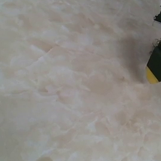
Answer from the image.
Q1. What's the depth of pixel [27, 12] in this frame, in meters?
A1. ~0.413m

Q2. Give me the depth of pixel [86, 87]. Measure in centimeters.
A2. ~36.9cm

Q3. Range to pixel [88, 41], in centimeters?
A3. ~43.9cm

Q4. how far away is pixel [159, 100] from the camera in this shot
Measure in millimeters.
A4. ~427mm

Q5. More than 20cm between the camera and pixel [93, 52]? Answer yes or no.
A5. Yes

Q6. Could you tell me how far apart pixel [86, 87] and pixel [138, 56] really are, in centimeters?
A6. ~16.9cm

